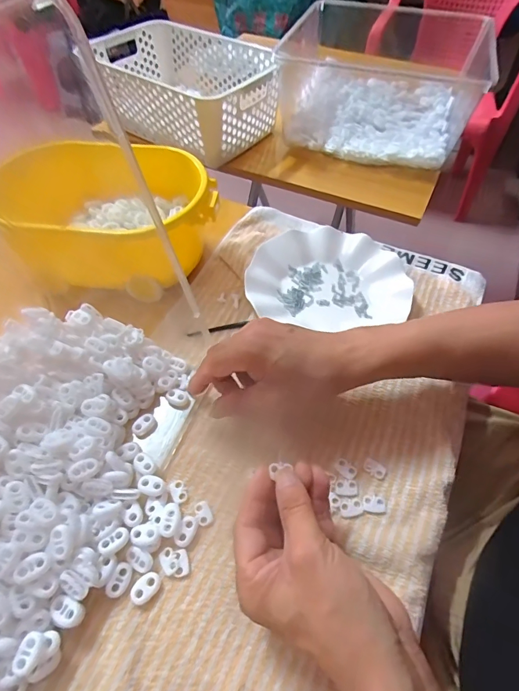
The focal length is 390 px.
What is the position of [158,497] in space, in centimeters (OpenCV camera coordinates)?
(-8.2, 12.3, 31.7)

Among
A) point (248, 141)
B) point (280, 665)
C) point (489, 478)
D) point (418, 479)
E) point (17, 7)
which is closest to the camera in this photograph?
point (280, 665)

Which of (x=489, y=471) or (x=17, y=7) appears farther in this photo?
(x=17, y=7)

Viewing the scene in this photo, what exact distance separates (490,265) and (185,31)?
1.183 metres

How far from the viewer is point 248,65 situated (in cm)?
66.9

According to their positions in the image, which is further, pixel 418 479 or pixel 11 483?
pixel 418 479

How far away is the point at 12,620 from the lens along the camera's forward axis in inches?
9.83

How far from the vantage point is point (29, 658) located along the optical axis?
24.4cm

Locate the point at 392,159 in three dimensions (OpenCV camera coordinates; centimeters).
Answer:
(21.1, -29.6, 62.0)

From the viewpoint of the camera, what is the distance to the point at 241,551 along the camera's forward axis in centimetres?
25.4

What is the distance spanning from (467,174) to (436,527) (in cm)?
152.7

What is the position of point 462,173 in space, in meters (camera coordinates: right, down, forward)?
(0.760, -0.643, 1.458)

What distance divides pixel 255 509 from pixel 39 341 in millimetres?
229

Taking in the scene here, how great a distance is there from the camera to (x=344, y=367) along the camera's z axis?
1.011 feet

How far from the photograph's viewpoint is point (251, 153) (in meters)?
0.660

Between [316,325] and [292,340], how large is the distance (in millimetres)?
126

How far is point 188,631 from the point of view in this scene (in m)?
0.272

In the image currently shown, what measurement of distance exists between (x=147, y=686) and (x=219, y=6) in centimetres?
184.9

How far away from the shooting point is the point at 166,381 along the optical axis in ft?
1.208

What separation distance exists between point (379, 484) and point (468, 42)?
138.1 cm

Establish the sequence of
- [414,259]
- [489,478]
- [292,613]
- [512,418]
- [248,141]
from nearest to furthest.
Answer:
[292,613]
[489,478]
[512,418]
[414,259]
[248,141]

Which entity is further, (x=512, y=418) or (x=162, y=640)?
(x=512, y=418)

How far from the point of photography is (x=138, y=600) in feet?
0.912
